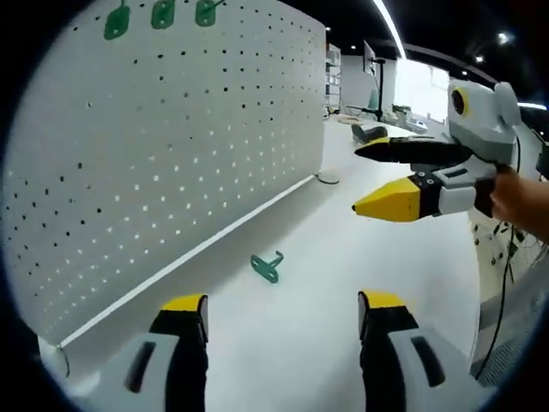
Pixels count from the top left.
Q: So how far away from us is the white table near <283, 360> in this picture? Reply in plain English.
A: About 12.9 cm from the camera.
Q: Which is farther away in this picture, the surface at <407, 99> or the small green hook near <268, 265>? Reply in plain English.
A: It's the surface at <407, 99>.
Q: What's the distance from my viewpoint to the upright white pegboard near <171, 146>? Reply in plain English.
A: Its depth is about 15.8 cm.
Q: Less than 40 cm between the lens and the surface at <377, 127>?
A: no
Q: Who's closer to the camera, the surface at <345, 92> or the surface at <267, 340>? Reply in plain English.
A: The surface at <267, 340>.
